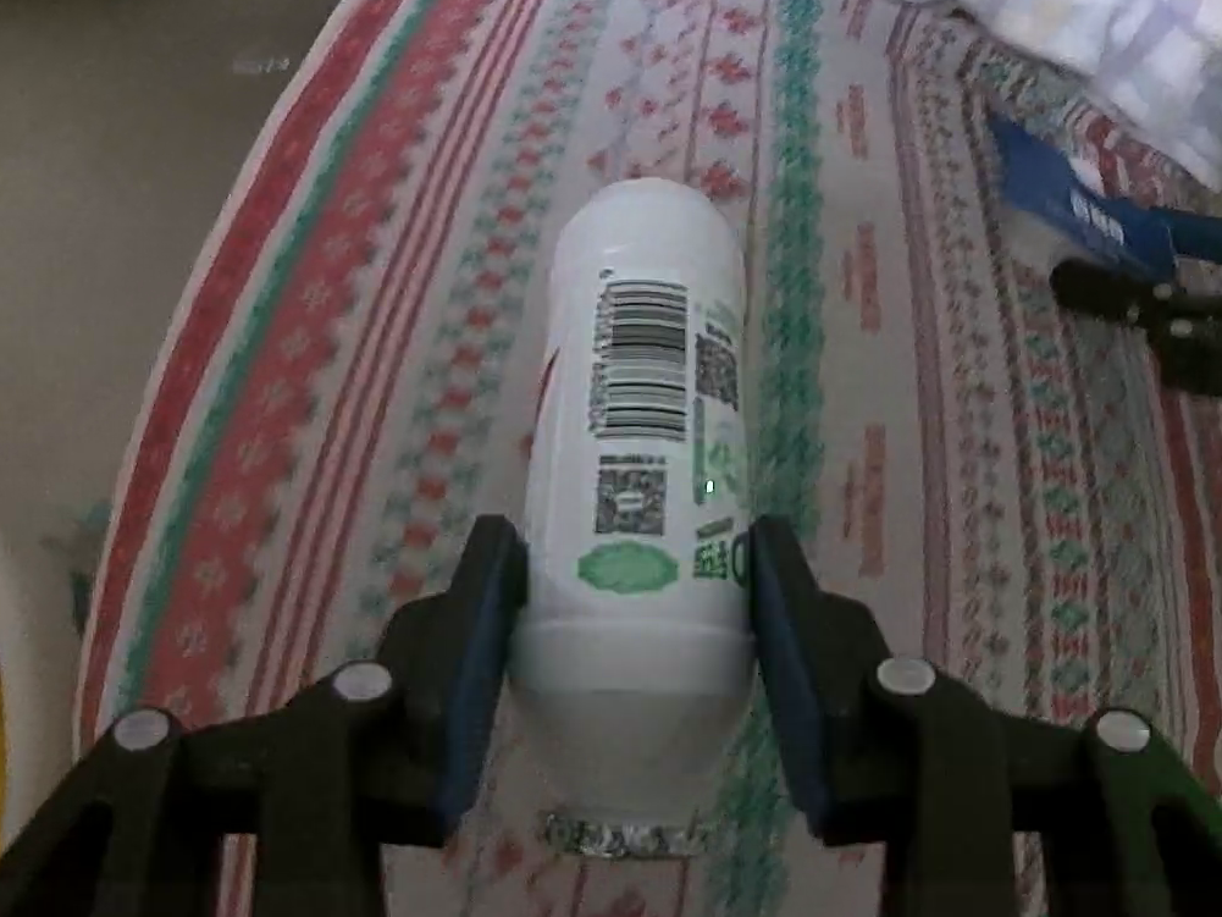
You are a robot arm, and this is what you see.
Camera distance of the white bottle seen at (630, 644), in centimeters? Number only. 9.2
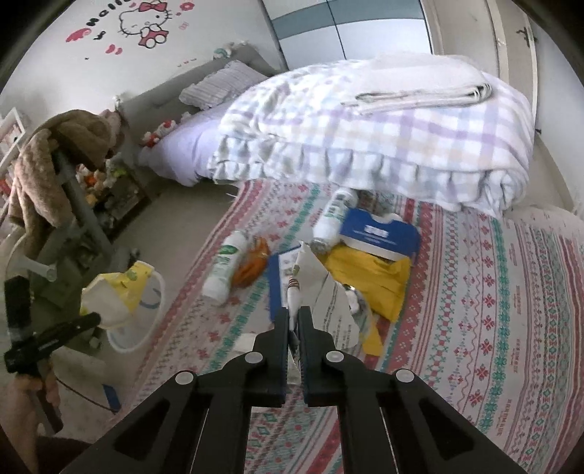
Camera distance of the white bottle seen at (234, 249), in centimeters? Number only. 29.8
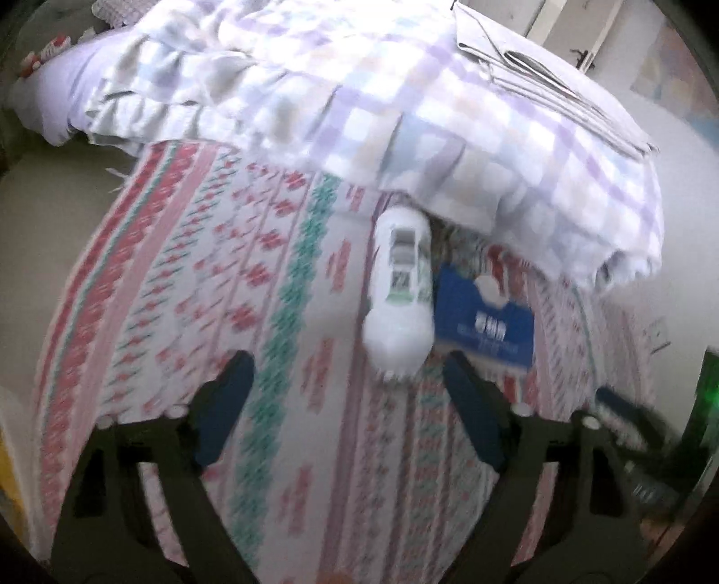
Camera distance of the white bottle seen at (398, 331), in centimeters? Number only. 12.8
